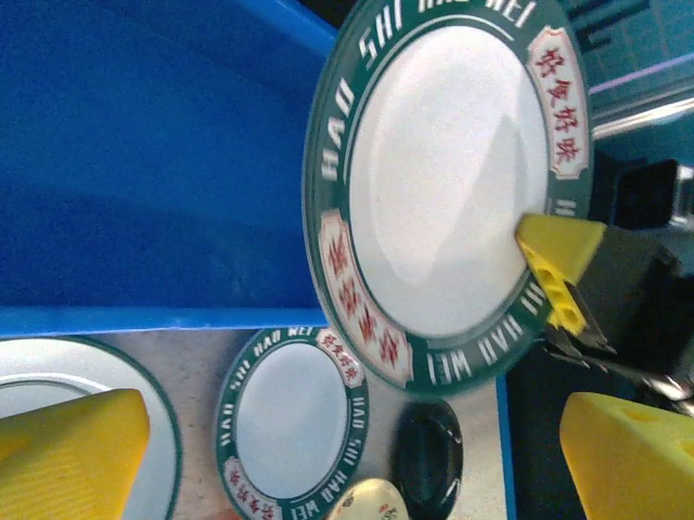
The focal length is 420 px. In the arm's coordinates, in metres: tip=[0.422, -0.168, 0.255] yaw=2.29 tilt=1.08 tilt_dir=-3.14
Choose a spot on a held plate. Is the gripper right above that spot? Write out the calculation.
Held plate: at (450, 184)
Where the gripper would land: (38, 384)
Gap right in the image ≈ 0.087 m
Gap up in the image ≈ 0.091 m
Image right, in the arm's axes = (cos(yaw), sin(yaw)) = (cos(2.29), sin(2.29)) = (-0.659, 0.752)
Image up, in the arm's axes = (-sin(yaw), cos(yaw)) = (-0.752, -0.659)
Move = gap right × image right + gap up × image up = 0.087 × (-0.659, 0.752) + 0.091 × (-0.752, -0.659) = (-0.126, 0.005) m
Target = tip + move = (0.422, -0.168) + (-0.126, 0.005) = (0.296, -0.163) m
Length of the move = √((-0.126)² + 0.005²) = 0.126 m
Lined up (within 0.02 m)? 0.126 ≥ 0.02, so no
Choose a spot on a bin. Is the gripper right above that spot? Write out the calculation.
Bin: at (141, 164)
Where the gripper would land: (38, 384)
Gap right in the image ≈ 0.037 m
Gap up in the image ≈ 0.153 m
Image right, in the arm's axes = (cos(yaw), sin(yaw)) = (cos(2.29), sin(2.29)) = (-0.659, 0.752)
Image up, in the arm's axes = (-sin(yaw), cos(yaw)) = (-0.752, -0.659)
Move = gap right × image right + gap up × image up = 0.037 × (-0.659, 0.752) + 0.153 × (-0.752, -0.659) = (-0.139, -0.073) m
Target = tip + move = (0.422, -0.168) + (-0.139, -0.073) = (0.283, -0.241) m
Length of the move = √((-0.139)² + (-0.073)²) = 0.157 m
Lined up (within 0.02 m)? 0.157 ≥ 0.02, so no
